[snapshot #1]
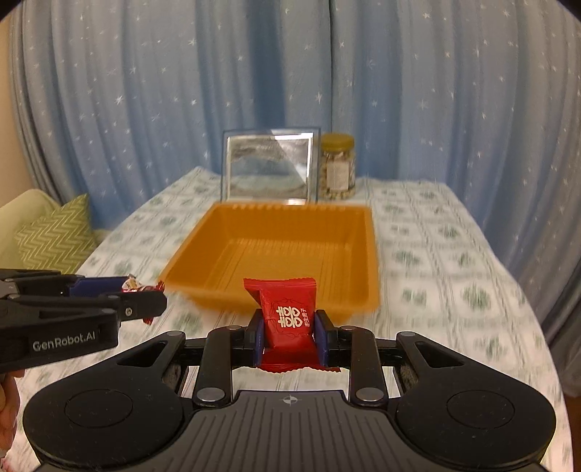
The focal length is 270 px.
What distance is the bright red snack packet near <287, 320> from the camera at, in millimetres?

Around 124 millimeters.

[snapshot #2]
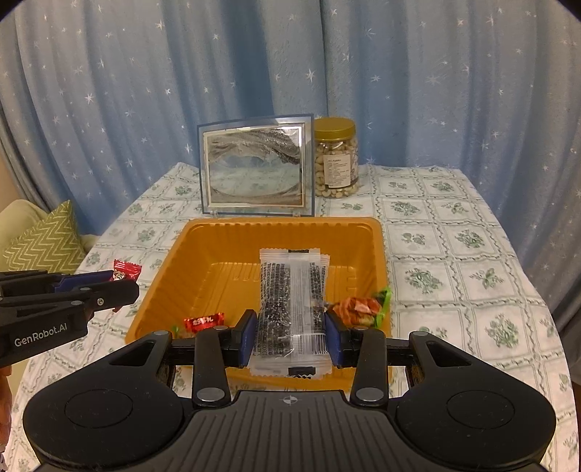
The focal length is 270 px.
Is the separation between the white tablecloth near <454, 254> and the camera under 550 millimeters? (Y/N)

Y.

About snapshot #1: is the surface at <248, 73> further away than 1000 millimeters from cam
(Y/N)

N.

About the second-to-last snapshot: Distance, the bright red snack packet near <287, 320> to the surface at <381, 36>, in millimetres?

Around 766 millimeters.

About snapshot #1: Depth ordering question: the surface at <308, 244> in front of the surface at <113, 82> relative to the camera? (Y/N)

Y.

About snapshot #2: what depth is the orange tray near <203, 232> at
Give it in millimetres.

Around 381 millimeters.

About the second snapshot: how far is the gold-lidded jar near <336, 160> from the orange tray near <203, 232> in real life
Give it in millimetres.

Around 260 millimeters.

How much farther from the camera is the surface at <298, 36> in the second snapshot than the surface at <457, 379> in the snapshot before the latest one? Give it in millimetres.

376 millimeters.

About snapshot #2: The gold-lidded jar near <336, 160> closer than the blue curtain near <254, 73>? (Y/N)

Y.

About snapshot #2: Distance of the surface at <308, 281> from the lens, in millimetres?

Around 151 millimeters.

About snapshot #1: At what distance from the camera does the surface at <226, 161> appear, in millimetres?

Around 564 millimeters.

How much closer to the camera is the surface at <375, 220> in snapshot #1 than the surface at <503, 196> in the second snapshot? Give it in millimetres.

124 millimeters.

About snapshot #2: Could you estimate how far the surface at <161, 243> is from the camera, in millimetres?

Around 470 millimeters.

